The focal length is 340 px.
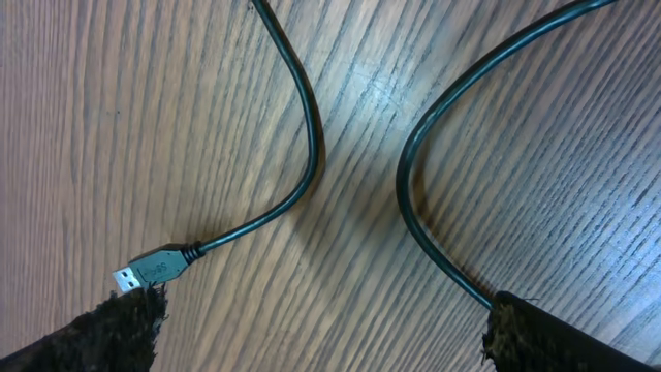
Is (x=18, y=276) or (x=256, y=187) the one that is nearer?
(x=256, y=187)

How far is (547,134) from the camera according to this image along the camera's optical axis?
0.390 ft

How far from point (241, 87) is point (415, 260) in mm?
111

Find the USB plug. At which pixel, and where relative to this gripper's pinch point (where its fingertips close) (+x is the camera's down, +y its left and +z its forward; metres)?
[150, 270], offset (0.006, 0.084, 0.063)

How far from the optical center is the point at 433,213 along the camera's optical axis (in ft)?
0.457

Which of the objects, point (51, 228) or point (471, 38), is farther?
point (51, 228)

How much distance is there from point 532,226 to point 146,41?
0.193 meters

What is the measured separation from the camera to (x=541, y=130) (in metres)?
0.119

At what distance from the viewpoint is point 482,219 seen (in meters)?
0.133

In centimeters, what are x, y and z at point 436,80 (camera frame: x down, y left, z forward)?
(-3.9, -4.1, 12.6)

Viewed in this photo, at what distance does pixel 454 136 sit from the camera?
129mm

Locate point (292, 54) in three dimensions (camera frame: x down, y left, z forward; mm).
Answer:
(-55, 15, 142)

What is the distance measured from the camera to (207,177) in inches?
6.82

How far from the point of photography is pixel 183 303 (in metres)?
0.202

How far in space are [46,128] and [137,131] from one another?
7.4 cm

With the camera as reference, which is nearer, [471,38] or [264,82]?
[471,38]

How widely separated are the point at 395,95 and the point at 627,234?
9.7 cm

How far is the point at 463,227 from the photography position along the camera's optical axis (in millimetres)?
137
